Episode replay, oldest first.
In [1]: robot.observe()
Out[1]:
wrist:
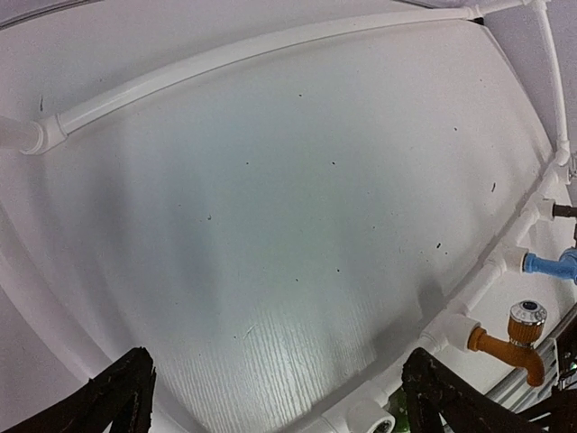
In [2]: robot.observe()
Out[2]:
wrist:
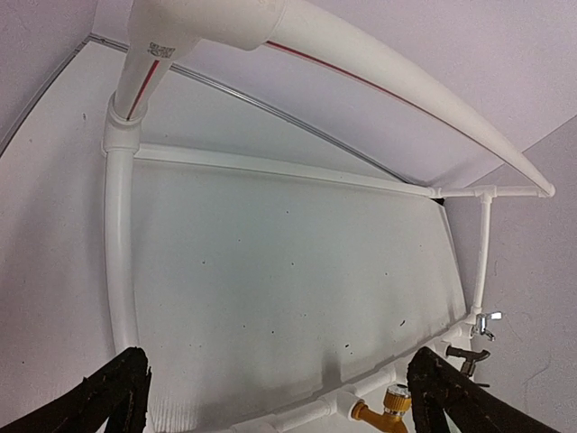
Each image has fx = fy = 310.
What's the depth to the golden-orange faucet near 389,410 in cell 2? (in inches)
12.8 inches.
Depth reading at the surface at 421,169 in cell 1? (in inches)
15.0 inches.
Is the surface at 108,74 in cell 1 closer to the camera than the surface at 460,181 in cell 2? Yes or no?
Yes.
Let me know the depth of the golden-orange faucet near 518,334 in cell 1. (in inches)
8.2 inches.
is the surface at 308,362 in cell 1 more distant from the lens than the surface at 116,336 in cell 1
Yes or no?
Yes.
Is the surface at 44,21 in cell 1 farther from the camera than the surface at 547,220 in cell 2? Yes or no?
No.
